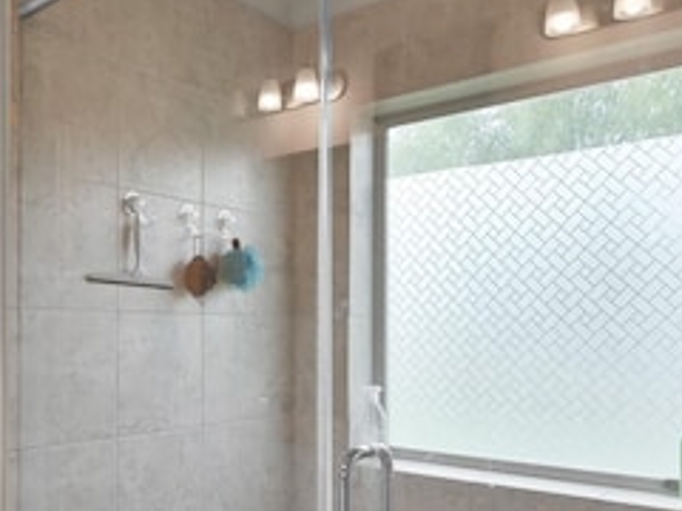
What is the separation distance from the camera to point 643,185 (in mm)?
1552

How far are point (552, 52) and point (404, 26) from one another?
0.92 ft

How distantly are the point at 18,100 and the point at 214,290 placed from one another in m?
0.64

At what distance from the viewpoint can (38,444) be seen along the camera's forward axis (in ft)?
5.25

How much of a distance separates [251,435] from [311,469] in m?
0.15

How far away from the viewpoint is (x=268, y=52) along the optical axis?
1619 mm

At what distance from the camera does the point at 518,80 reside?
1635mm

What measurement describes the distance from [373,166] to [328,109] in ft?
0.48

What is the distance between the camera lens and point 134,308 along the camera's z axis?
1657 mm

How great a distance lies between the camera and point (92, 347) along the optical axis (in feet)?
5.43

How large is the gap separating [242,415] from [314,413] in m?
0.17

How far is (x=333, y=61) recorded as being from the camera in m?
1.58

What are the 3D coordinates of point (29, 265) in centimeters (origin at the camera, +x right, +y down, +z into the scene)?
(-71, 2, 163)

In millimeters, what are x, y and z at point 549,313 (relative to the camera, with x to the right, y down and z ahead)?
(379, 120, 1584)

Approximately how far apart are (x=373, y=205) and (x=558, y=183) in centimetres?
35

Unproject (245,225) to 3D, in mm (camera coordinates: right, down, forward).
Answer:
(-210, -60, 1604)

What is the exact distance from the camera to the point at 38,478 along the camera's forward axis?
1589mm

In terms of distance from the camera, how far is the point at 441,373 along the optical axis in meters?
1.58
